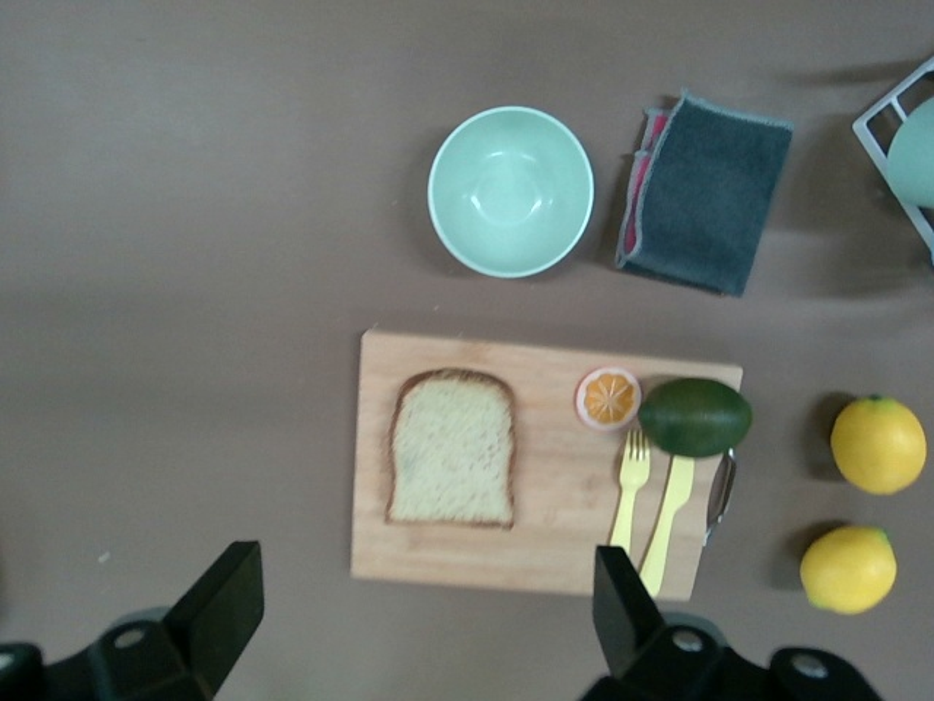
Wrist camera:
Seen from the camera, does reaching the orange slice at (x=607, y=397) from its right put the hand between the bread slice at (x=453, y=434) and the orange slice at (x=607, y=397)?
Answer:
No
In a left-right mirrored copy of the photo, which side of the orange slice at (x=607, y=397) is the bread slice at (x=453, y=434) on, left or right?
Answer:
Right
